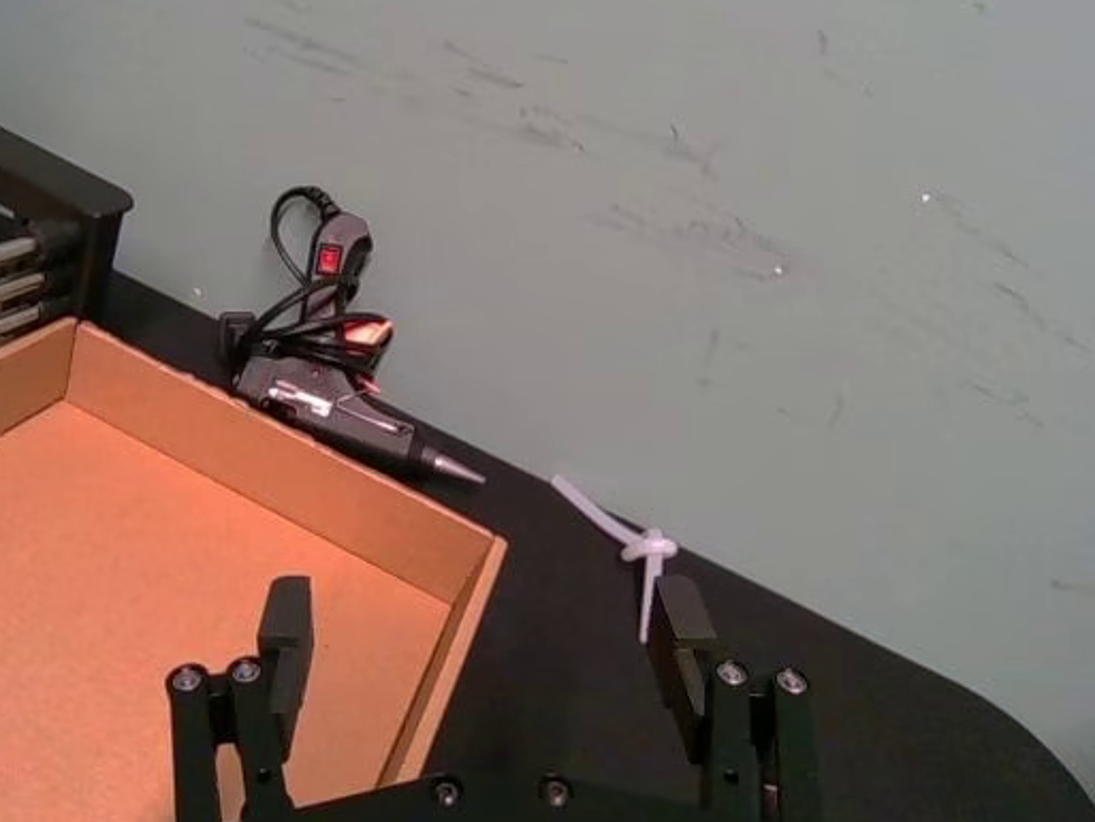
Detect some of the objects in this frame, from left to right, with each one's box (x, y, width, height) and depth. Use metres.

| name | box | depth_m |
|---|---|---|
| black glue gun | [218, 186, 267, 297] | 0.391 |
| white cable tie | [551, 474, 128, 171] | 0.390 |

